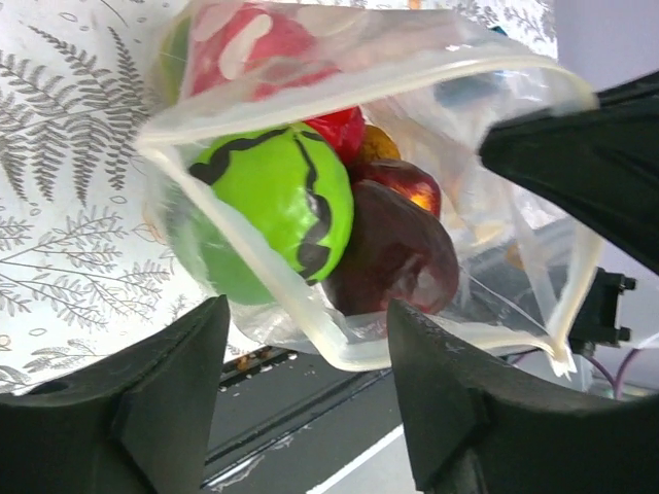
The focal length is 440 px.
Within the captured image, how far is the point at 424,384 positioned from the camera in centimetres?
9.7

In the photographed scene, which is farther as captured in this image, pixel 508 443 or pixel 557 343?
pixel 557 343

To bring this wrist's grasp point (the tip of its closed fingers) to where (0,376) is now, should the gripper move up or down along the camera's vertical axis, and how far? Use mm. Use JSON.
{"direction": "down", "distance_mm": 50}

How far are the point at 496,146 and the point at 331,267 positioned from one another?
0.245ft

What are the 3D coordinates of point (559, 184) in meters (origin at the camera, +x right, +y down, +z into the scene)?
(0.077, -0.021, 0.150)

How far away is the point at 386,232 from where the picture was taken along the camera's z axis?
0.17 m

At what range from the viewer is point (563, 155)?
0.14 metres

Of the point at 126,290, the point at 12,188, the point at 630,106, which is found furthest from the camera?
the point at 126,290

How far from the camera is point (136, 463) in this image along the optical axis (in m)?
0.07

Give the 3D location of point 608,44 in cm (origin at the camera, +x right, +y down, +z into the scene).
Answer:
(41.1, -29.9, 66.6)

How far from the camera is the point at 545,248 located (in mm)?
175

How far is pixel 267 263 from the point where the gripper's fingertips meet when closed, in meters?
0.02

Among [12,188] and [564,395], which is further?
[12,188]

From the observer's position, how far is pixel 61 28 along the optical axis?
0.25 meters

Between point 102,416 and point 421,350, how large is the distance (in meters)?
0.07

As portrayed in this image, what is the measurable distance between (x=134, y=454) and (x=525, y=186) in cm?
14.3

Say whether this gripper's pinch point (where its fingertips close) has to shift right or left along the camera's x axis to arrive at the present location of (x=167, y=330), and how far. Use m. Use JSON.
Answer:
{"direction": "left", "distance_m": 0.032}

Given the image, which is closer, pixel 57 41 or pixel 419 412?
pixel 419 412

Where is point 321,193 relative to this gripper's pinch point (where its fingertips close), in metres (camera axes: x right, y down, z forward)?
(0.005, -0.040, 0.013)

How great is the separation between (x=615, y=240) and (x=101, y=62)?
283mm

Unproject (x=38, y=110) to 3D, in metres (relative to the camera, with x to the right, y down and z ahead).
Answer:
(-0.165, -0.077, 0.243)

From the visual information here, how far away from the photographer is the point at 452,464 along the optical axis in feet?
0.26

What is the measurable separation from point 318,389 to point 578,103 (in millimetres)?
303

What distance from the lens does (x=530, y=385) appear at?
0.249 ft

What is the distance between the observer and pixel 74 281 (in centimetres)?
25.5

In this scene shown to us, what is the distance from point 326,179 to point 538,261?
0.294 feet

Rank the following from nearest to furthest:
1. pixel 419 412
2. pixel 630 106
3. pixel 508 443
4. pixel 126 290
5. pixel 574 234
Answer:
1. pixel 508 443
2. pixel 419 412
3. pixel 630 106
4. pixel 574 234
5. pixel 126 290
